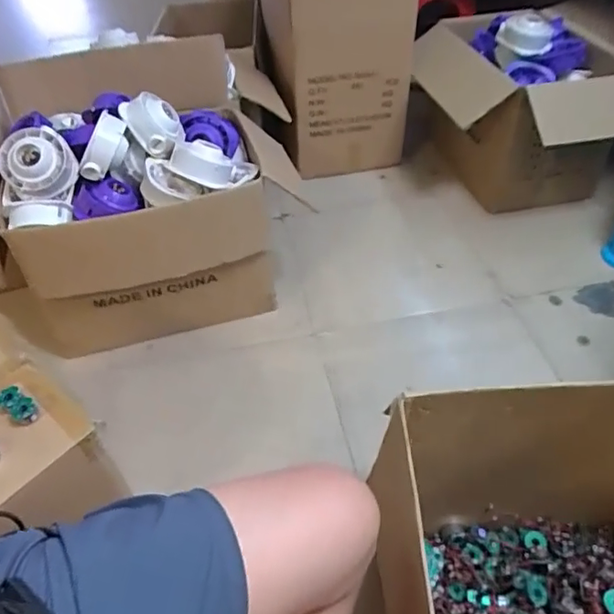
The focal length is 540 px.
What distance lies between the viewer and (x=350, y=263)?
1.560m

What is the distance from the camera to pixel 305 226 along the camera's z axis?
155.7 cm

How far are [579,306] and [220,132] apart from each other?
102.4 cm

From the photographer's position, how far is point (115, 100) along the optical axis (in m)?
1.121

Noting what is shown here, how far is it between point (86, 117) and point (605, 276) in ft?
4.558

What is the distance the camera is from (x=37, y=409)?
71.8 centimetres

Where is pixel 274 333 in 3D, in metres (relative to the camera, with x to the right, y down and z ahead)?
(-0.081, 0.065, 1.355)

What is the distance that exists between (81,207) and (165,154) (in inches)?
8.44

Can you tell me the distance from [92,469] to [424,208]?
4.176 ft

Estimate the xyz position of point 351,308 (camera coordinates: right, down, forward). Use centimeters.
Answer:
(13.0, 0.4, 158.2)

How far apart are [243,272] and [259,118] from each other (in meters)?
0.506

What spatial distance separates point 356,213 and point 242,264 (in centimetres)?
50.8

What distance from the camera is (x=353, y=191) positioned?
171.2cm

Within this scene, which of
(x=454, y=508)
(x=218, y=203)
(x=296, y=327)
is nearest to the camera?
(x=454, y=508)

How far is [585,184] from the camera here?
169.5cm

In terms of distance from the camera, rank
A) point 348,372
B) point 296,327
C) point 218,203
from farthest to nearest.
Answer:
point 296,327, point 348,372, point 218,203

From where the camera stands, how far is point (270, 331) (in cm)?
136.6

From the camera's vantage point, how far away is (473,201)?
1.756 meters

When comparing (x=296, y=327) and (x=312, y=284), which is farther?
(x=312, y=284)

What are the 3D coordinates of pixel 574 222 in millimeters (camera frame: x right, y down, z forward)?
(813, -258, 1644)

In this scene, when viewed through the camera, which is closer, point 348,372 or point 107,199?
point 107,199

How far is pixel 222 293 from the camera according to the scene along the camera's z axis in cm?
131.0
